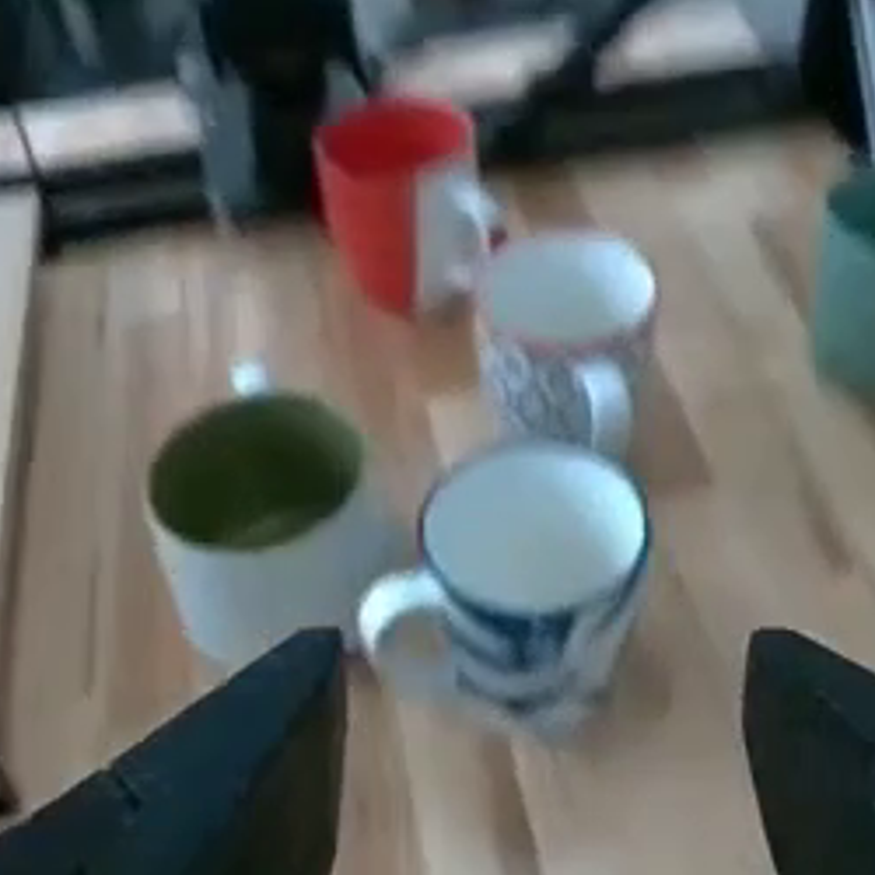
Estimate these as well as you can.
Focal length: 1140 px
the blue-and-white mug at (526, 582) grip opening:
8.0 cm
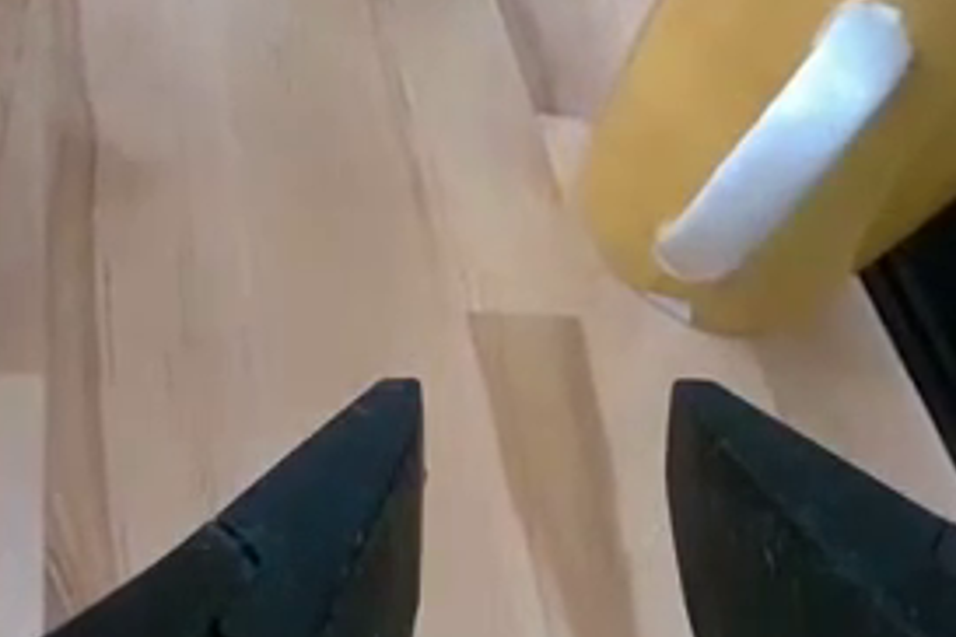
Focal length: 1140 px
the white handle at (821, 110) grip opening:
1.7 cm
